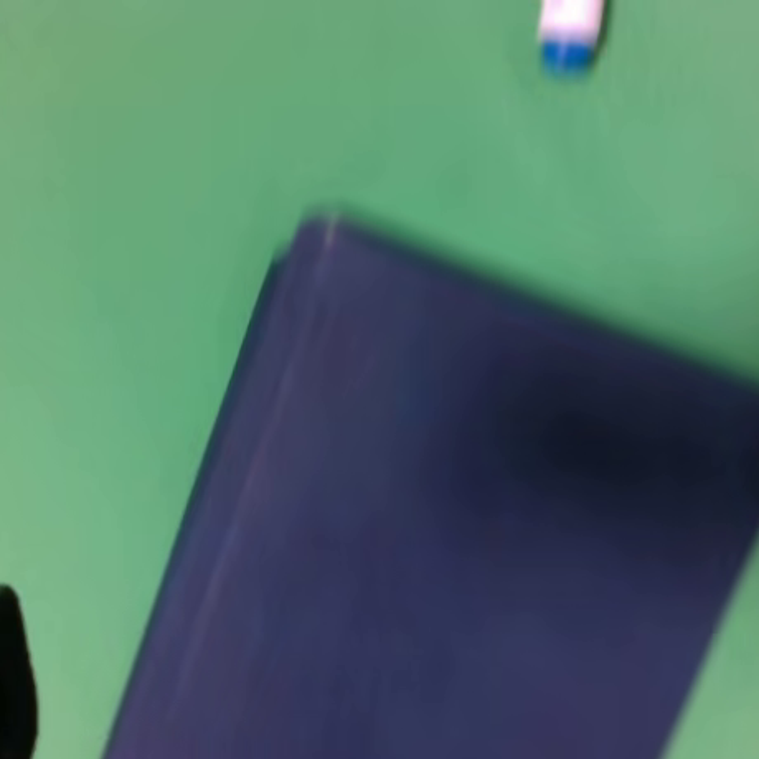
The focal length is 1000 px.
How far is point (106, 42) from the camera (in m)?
0.29
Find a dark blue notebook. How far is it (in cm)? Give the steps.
Location: (479, 545)
Opposite edges: (191, 493), (687, 693)
Apparent size = √((687 - 191)² + (693 - 493)²) = 535 px
Actual size ≈ 16.0 cm
Depth = focal length × actual size / apparent size = 1000 × 16.0 / 535 = 29.9 cm
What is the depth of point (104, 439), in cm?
30.4
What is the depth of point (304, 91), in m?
0.29
